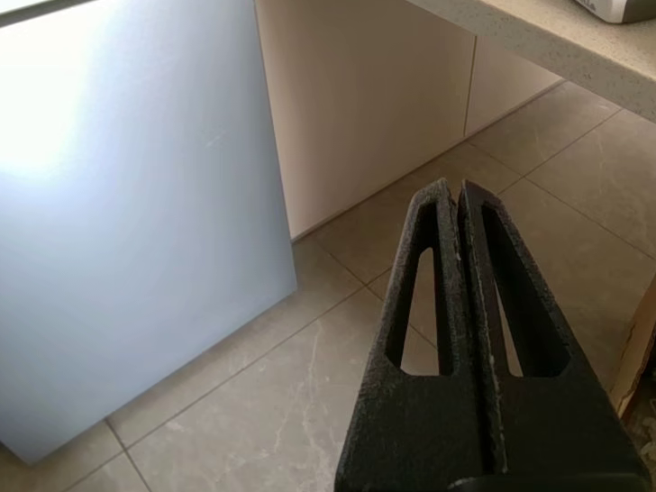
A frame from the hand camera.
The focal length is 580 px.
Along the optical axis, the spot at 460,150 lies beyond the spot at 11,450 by 24.3 in.
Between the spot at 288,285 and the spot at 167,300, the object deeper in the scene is the spot at 288,285.
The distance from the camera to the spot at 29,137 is 31.3 in.
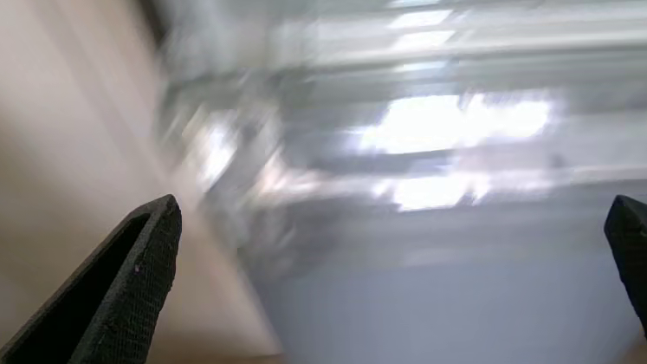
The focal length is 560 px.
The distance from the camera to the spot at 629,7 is 18.8 in.
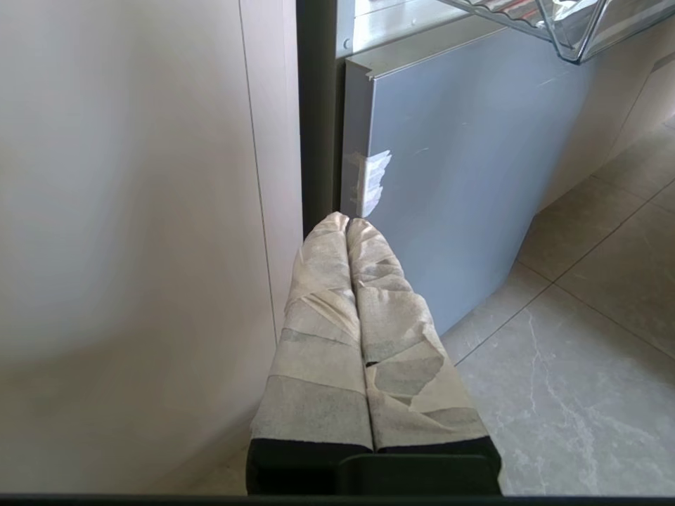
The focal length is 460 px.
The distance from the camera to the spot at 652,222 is 61.5 in.
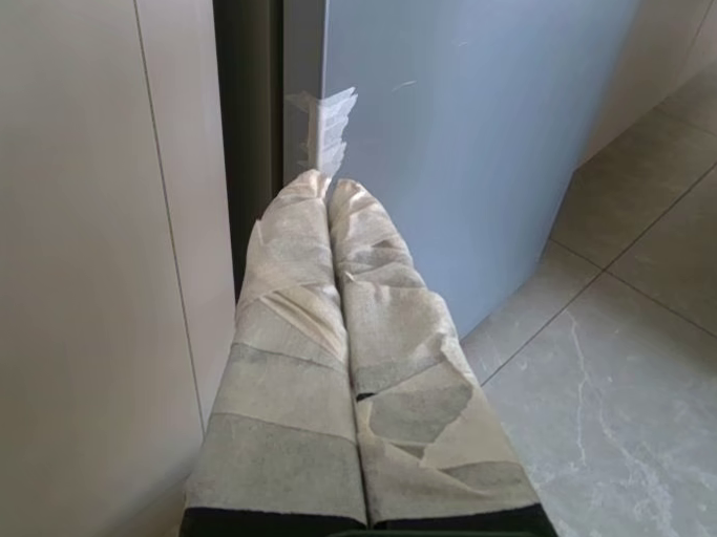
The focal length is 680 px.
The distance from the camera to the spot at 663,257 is 56.9 in.
